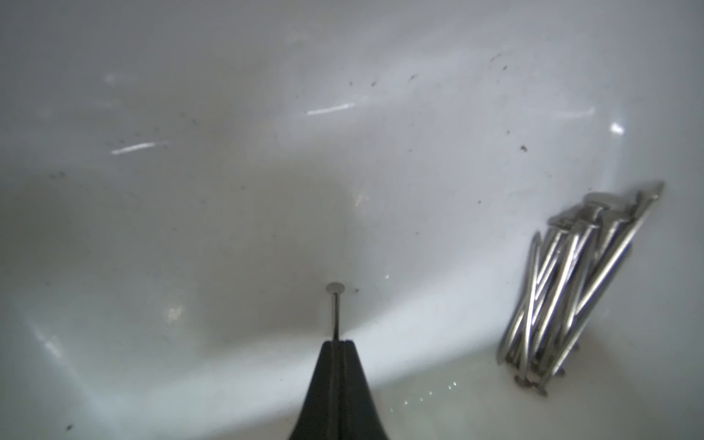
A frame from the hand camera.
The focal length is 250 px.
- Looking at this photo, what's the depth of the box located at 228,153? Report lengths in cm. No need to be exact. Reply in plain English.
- That's 8 cm.
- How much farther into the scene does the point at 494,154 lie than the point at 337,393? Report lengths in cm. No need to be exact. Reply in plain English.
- Looks like 2 cm.
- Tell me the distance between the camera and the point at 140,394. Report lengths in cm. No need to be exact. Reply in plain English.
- It's roughly 10 cm from the lens.
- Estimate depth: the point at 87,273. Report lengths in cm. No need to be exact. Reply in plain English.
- Its depth is about 8 cm.
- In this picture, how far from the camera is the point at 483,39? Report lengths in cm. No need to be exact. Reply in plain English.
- The camera is 7 cm from the point at 483,39.
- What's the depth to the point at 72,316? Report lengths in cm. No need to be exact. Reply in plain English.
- I'd say 8 cm.
